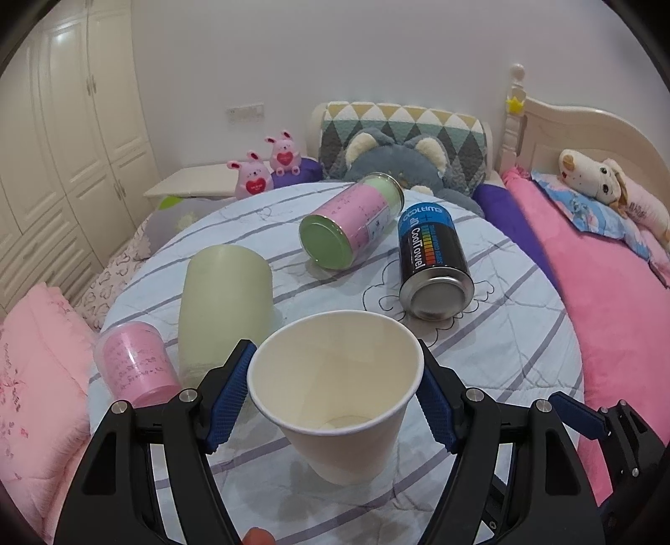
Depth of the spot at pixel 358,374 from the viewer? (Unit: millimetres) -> 123mm
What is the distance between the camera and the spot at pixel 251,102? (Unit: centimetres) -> 106.8cm
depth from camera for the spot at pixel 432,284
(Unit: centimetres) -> 18.5cm
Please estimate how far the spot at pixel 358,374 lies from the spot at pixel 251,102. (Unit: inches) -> 54.9in
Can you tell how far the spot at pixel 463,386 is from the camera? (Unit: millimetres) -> 76mm
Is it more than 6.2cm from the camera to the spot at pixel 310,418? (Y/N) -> Y
